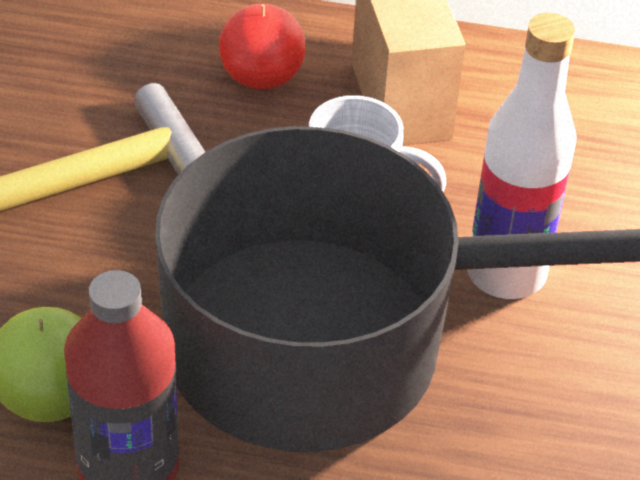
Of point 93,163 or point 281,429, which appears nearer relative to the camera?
point 281,429

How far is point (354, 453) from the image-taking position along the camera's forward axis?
108.8 cm

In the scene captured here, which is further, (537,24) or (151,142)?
(151,142)

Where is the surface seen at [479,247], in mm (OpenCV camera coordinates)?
(105, 5, 1063)

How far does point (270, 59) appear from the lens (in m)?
1.29

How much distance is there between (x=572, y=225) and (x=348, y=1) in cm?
51.4

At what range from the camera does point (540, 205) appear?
111.9cm

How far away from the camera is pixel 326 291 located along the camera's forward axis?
3.875ft

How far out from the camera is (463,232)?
1.23 metres

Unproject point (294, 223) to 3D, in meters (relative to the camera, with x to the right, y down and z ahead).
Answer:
(-0.019, -0.012, 1.202)

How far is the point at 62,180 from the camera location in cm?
122.7

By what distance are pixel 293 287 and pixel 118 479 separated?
0.727ft

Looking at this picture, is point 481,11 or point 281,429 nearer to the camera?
point 281,429

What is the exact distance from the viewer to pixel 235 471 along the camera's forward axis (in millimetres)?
1074

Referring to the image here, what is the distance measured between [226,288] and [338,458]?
16.6cm

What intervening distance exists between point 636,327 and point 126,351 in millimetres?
407

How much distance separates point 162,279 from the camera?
1057mm
